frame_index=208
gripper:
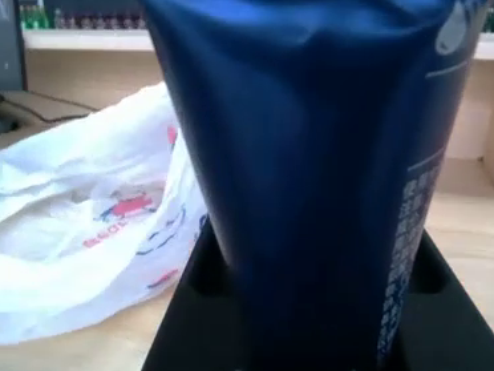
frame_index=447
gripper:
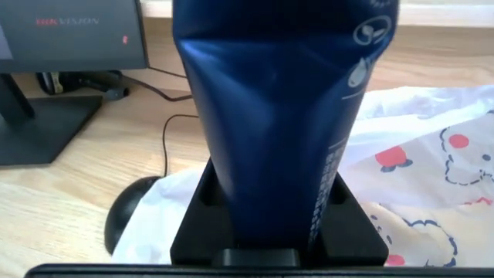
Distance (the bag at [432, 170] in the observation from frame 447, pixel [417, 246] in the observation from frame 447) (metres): 0.068
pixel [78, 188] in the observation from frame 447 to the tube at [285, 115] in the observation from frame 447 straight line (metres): 0.326
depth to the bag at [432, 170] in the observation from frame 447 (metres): 0.203
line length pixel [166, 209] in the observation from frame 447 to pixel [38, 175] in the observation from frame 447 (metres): 0.239
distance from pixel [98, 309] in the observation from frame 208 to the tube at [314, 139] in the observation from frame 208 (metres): 0.293
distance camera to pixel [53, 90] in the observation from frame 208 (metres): 0.785
